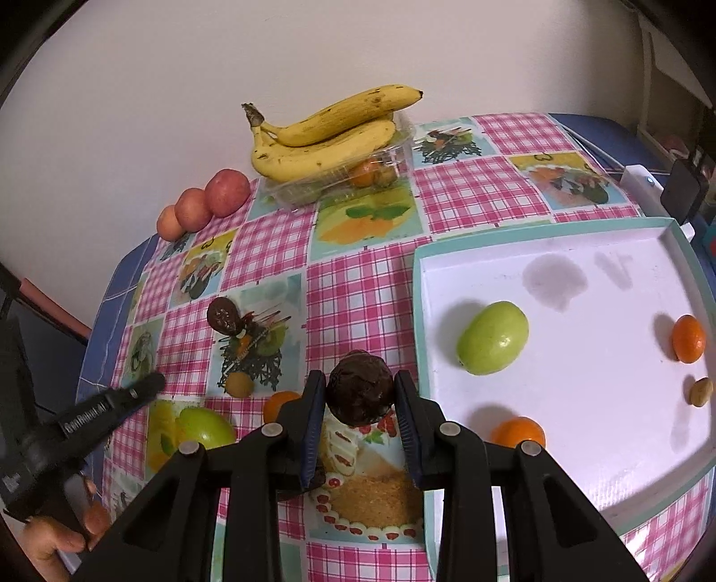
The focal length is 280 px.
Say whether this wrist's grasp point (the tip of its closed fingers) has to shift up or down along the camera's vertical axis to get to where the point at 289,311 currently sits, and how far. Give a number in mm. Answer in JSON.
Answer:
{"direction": "up", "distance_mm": 33}

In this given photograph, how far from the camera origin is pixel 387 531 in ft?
0.462

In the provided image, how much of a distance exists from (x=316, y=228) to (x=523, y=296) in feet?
0.719

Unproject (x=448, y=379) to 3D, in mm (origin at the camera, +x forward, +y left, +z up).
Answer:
(175, -63, -49)

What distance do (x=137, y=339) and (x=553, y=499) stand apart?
0.509m

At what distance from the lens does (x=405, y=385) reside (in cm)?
10.2

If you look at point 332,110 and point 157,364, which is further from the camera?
point 157,364

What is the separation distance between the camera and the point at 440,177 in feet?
0.902

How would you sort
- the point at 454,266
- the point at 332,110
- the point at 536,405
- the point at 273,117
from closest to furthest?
1. the point at 536,405
2. the point at 454,266
3. the point at 332,110
4. the point at 273,117

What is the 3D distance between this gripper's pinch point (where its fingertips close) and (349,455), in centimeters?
8.5

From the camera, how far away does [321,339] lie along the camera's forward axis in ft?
0.757

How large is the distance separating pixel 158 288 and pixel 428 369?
439 mm

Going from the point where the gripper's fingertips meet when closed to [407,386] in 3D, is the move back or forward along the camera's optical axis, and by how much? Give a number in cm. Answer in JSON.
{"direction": "back", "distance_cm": 2.8}

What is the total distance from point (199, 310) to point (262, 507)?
318 mm

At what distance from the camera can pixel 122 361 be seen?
1.108ft

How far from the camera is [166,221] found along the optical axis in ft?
1.327

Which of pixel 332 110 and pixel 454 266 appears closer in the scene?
pixel 454 266

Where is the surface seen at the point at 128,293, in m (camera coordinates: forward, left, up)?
(0.444, 0.494, 0.030)

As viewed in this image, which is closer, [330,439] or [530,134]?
[330,439]

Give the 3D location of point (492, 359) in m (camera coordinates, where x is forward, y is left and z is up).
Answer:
(0.143, -0.078, -0.030)

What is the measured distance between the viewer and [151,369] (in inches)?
11.78

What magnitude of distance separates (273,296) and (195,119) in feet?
1.185

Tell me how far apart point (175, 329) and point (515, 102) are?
0.609 m

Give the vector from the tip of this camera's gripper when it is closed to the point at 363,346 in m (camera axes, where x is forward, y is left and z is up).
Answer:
(0.085, -0.005, 0.006)

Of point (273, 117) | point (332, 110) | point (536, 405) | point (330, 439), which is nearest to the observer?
point (536, 405)

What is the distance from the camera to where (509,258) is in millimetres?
195

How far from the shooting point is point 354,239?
0.261m
